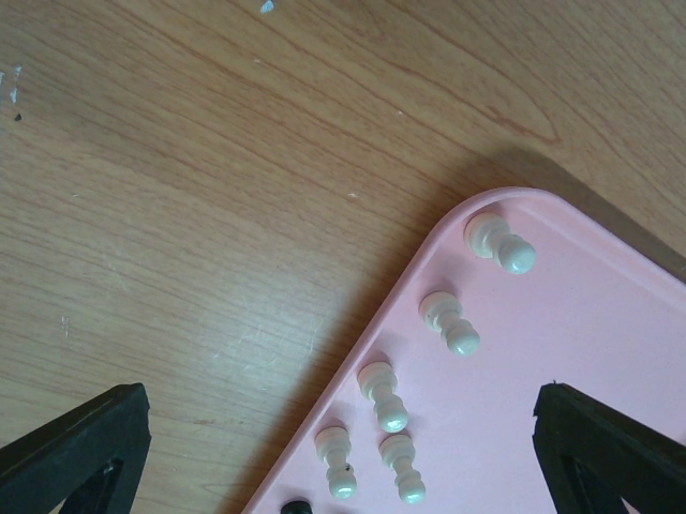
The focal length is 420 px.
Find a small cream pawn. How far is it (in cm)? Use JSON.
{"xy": [377, 380], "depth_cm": 16.7}
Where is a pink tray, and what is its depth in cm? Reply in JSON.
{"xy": [592, 321], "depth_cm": 18.7}
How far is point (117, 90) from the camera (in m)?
0.121
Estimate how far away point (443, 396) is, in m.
0.190
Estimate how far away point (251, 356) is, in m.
0.166
